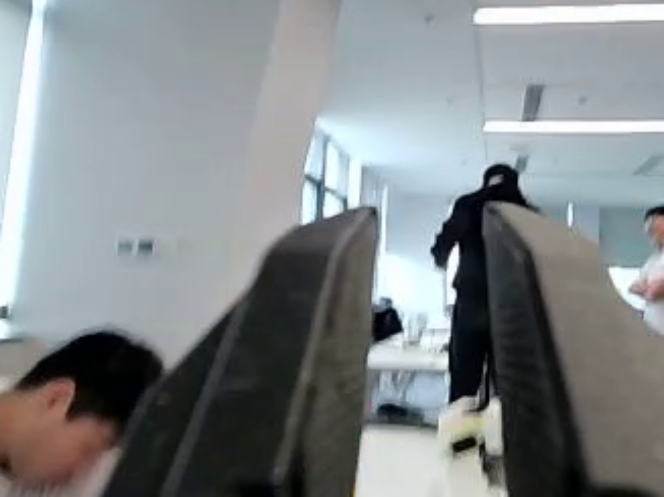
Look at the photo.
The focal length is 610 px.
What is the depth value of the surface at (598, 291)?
about 0.069 m
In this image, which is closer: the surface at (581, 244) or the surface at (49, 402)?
the surface at (581, 244)
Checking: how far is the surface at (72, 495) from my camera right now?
about 1.179 m
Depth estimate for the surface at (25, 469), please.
about 1.121 m
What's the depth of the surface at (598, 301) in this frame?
about 0.068 m
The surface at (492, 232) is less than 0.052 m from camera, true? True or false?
false
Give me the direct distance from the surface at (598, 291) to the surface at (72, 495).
about 1.278 m
